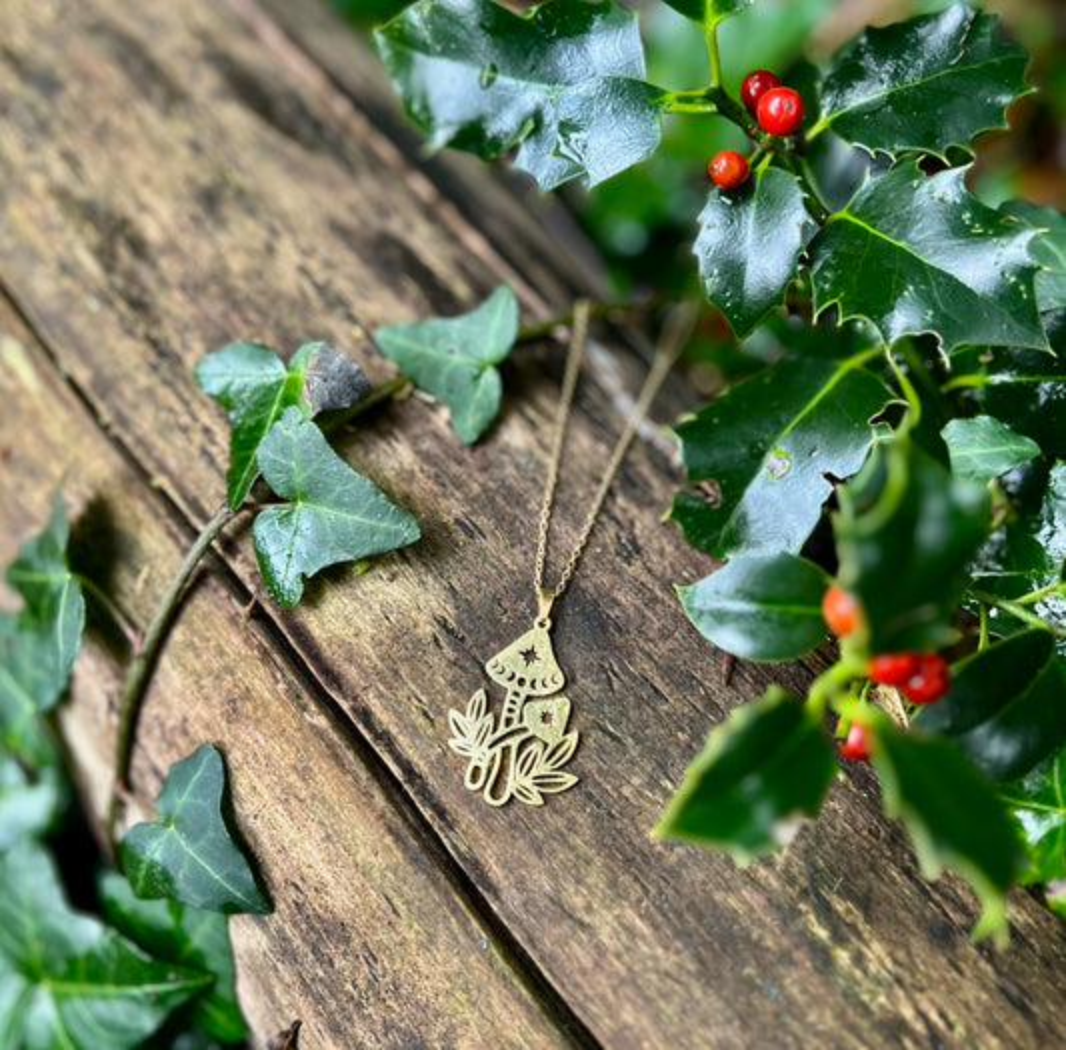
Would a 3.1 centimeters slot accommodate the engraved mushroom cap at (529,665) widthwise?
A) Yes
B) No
A

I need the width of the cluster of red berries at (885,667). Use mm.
22 millimeters

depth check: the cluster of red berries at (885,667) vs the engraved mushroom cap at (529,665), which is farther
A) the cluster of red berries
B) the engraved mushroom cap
B

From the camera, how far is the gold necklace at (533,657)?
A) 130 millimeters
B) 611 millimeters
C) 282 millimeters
C

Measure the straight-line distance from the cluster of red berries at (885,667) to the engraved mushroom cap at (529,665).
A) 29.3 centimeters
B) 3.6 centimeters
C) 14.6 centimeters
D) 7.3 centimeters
D

